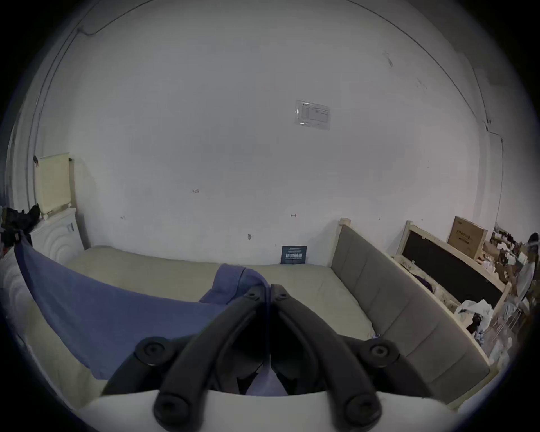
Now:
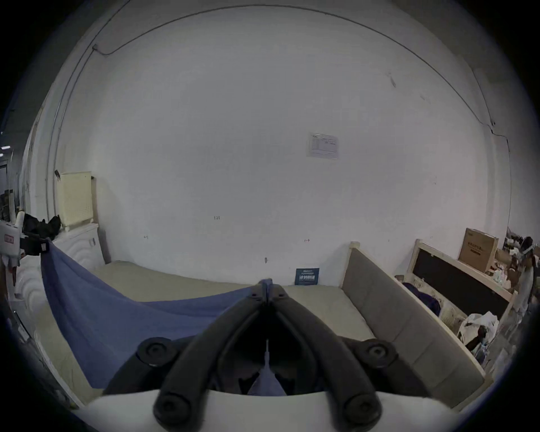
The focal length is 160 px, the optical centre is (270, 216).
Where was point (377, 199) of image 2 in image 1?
[369, 175]
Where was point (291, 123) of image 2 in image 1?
[279, 89]
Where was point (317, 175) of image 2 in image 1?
[306, 145]
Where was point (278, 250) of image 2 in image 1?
[263, 226]
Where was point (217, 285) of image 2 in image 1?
[198, 265]
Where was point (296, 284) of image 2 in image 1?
[282, 263]
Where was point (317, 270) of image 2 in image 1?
[305, 248]
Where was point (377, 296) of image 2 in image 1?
[371, 276]
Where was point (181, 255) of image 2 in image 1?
[160, 235]
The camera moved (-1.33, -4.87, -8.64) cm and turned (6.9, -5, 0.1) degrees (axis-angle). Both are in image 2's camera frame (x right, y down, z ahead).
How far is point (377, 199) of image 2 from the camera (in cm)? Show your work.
In image 1: (369, 175)
Lens distortion: too large to triangulate
Depth by eye: about 102.6 cm
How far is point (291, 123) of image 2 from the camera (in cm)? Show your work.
In image 1: (279, 89)
Lens distortion: too large to triangulate
Depth by eye: about 90.9 cm
